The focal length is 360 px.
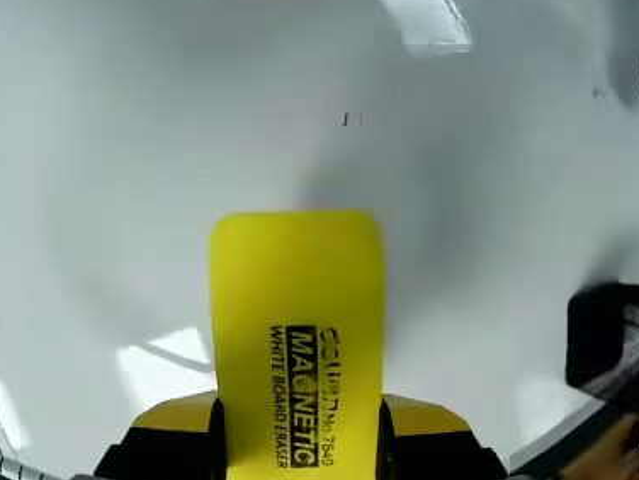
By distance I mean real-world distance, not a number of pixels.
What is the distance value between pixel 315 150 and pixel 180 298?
4.53 inches

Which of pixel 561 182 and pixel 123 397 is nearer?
pixel 123 397

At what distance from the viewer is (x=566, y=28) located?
0.231m

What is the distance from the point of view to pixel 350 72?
0.208 m

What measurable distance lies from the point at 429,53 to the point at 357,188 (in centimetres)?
11.1

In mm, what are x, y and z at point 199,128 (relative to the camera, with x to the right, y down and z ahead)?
(-71, -67, 198)

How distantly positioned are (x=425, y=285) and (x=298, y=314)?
13.4 cm

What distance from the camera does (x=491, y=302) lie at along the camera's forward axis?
0.210 metres

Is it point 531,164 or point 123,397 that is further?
point 531,164

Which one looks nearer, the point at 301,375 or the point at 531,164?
the point at 301,375

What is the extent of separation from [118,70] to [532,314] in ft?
1.076

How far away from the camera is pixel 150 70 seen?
0.644 feet

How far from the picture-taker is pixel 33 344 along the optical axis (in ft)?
0.587

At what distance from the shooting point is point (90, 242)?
18.8 cm

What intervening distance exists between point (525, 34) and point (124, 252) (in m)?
0.339

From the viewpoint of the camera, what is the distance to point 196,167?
19.7cm

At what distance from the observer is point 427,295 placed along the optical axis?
20.6 centimetres

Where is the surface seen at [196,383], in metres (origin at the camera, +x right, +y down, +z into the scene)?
(-0.072, 0.085, 0.190)

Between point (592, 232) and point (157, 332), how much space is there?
317 mm

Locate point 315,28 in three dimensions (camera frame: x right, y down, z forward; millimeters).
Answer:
(-1, -140, 207)

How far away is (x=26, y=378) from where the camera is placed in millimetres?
176
